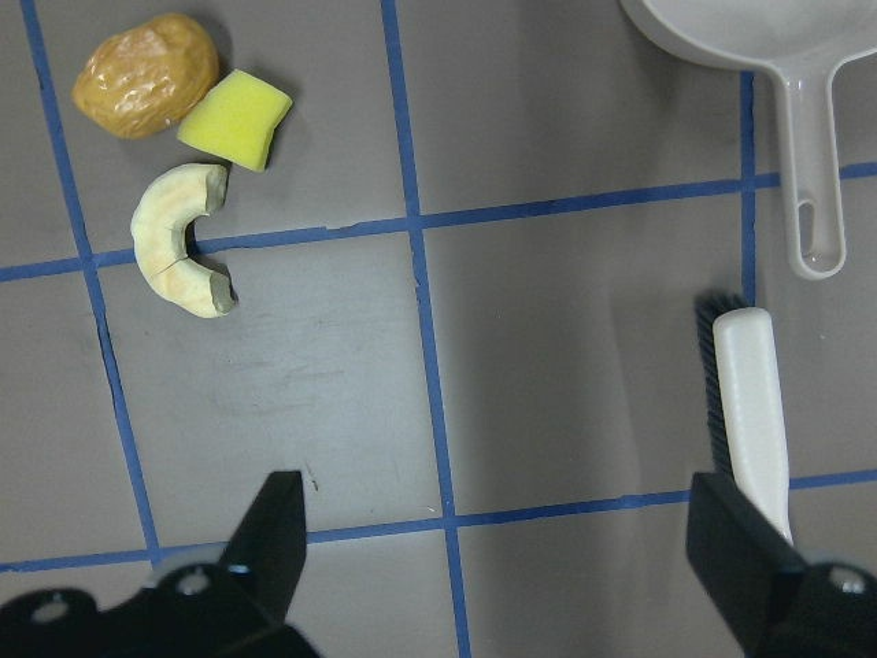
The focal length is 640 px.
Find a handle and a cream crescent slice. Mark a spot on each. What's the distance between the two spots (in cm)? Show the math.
Handle: pixel (805, 113), depth ≈ 37.7 cm
Cream crescent slice: pixel (187, 192), depth ≈ 42.8 cm
Offset across the image ≈ 38.7 cm
Depth offset = 42.8 - 37.7 = 5.1 cm
Straight-line distance = √(offset across the image² + depth offset²) = √(38.7² + 5.1²) = 39.0 cm
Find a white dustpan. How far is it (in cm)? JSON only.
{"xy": [796, 41], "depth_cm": 43.5}
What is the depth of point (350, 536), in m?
0.512
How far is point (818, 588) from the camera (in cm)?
9.7
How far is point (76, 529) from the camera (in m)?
0.508
